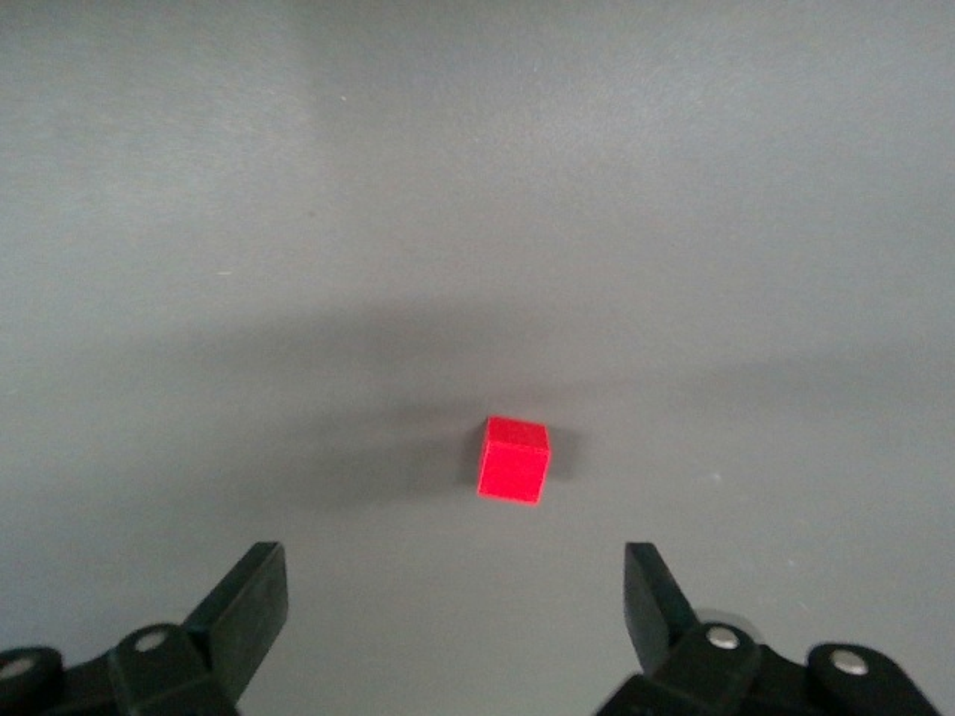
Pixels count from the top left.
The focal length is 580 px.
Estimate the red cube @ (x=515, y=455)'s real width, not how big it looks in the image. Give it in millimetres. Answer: Looks like 36mm.
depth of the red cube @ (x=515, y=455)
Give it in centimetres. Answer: That's 32.0cm.
